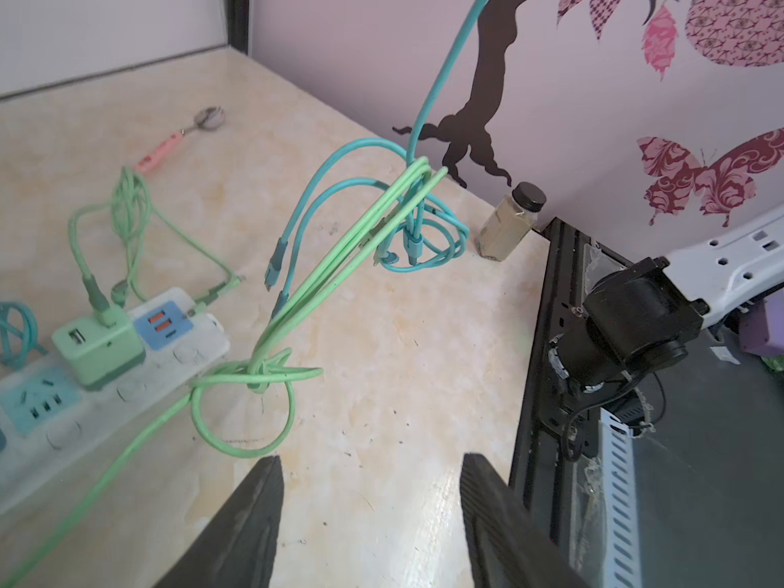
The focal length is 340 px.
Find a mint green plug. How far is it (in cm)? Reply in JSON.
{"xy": [100, 348], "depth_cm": 22.1}
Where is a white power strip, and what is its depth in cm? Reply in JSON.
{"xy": [5, 475], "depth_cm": 20.2}
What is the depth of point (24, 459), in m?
0.21
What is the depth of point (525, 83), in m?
0.57
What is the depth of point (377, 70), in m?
0.67
